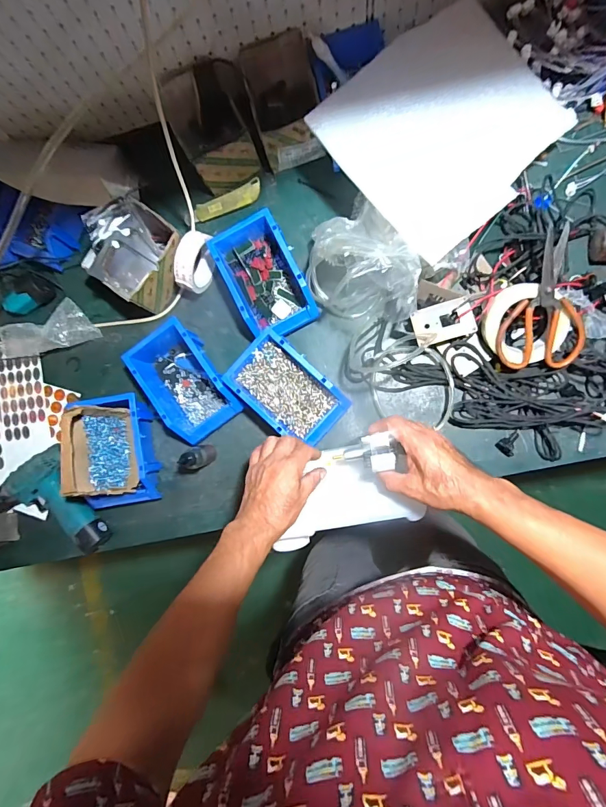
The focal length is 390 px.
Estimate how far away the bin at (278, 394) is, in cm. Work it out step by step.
Edge pixels: (244, 351), (329, 430)
True size ≈ 19.1 cm
Size in pixels = √((329 - 244)² + (430 - 351)²) = 116 px
Distance from the camera = focal length · true size / size in pixels = 390 · 19.1 / 116 = 64.2 cm
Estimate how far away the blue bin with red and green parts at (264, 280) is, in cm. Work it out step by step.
Edge pixels: (235, 225), (292, 333)
True size ≈ 20.4 cm
Size in pixels = √((292 - 235)² + (333 - 225)²) = 122 px
Distance from the camera = focal length · true size / size in pixels = 390 · 20.4 / 122 = 65.2 cm
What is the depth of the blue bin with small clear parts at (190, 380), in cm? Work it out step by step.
Edge pixels: (148, 335), (214, 431)
True size ≈ 20.1 cm
Size in pixels = √((214 - 148)² + (431 - 335)²) = 116 px
Distance from the camera = focal length · true size / size in pixels = 390 · 20.1 / 116 = 67.6 cm
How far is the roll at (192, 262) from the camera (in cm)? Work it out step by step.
Edge pixels: (193, 230), (193, 292)
True size ≈ 10.6 cm
Size in pixels = 292 - 230 = 62 px
Distance from the camera = focal length · true size / size in pixels = 390 · 10.6 / 62 = 66.7 cm
